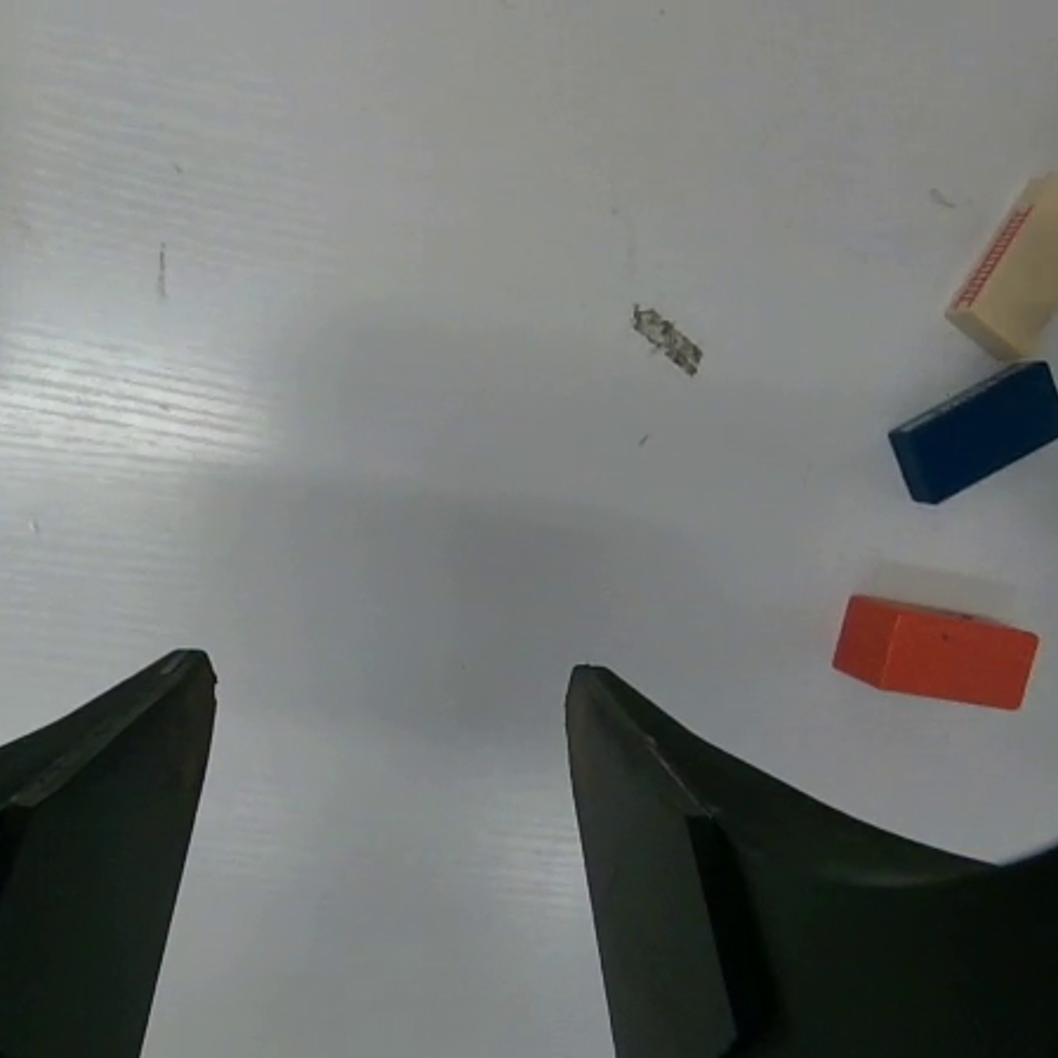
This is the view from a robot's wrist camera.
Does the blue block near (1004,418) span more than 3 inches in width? Nope
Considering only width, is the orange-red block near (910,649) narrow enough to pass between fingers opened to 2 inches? Yep
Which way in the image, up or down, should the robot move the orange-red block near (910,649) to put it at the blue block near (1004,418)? Up
